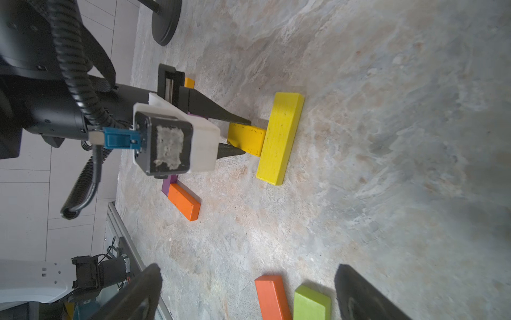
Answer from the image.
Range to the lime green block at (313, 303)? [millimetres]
164 mm.
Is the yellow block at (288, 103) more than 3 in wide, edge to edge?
Nope.
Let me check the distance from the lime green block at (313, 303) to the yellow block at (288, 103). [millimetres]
182 mm.
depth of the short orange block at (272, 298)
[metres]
0.19 m.
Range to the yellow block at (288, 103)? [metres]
0.19 m.
